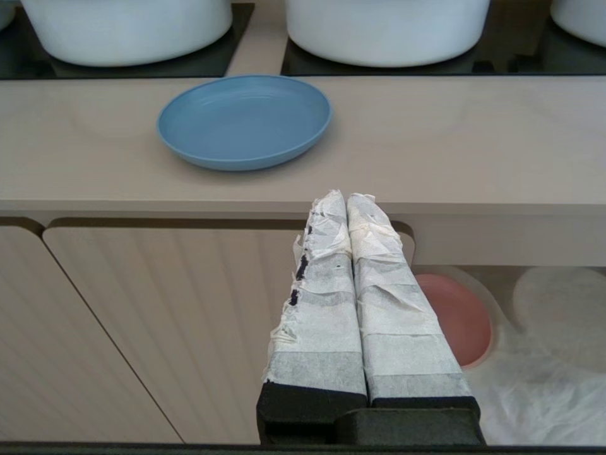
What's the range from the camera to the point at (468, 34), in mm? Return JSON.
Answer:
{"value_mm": 597}
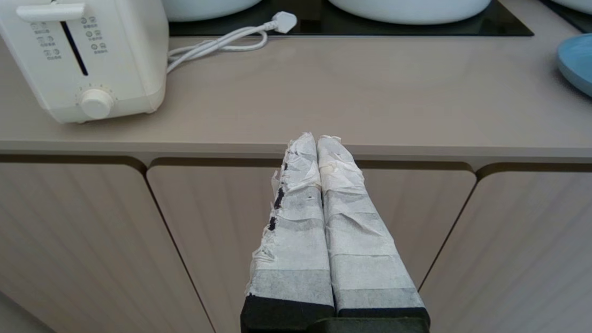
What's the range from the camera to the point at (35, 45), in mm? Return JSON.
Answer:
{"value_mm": 326}
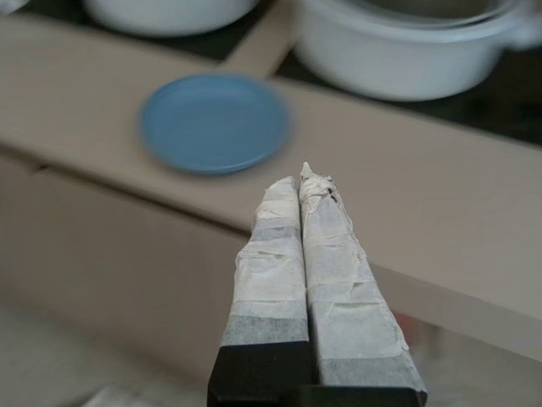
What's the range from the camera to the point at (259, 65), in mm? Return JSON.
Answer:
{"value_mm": 645}
